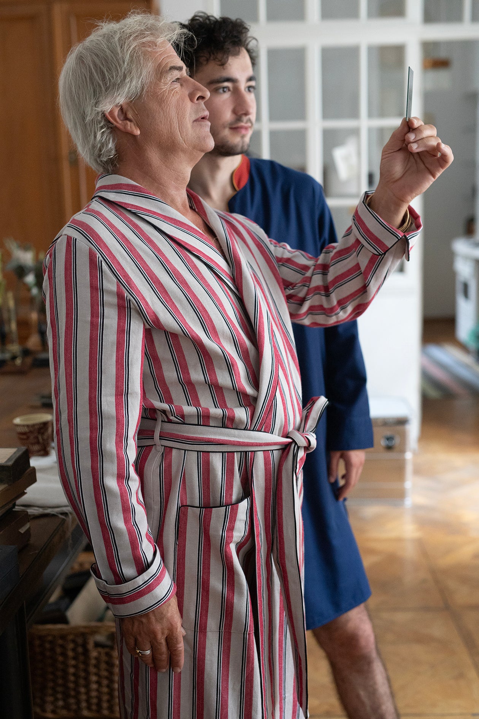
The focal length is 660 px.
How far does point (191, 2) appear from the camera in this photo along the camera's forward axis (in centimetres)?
339

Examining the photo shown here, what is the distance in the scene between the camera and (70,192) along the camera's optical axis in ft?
11.8

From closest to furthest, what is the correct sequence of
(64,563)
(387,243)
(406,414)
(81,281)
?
1. (81,281)
2. (387,243)
3. (64,563)
4. (406,414)

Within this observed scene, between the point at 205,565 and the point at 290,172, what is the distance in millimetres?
974

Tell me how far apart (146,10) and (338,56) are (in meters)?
1.08

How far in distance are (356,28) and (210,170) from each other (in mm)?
2550

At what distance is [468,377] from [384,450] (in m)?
2.58

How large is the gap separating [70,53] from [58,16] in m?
2.66

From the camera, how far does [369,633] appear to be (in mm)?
1530

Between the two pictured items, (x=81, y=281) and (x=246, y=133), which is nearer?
(x=81, y=281)

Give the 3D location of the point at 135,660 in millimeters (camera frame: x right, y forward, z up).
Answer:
(-167, 1062, -484)

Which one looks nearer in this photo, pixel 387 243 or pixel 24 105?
pixel 387 243

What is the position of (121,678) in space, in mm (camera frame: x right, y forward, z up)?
(-200, 1118, -540)

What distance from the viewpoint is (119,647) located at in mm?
1104

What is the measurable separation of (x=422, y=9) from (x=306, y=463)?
3335 mm

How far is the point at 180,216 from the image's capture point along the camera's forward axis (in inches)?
42.1

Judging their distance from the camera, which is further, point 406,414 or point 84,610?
point 406,414

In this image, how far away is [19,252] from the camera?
118 inches

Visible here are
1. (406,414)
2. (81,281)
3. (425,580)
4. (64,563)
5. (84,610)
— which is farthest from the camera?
(406,414)

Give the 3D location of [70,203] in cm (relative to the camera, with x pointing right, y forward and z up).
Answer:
(-93, 362, 85)

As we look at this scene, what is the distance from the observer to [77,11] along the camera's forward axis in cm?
339

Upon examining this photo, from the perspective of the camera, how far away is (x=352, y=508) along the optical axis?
3240 mm

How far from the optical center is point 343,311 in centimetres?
126
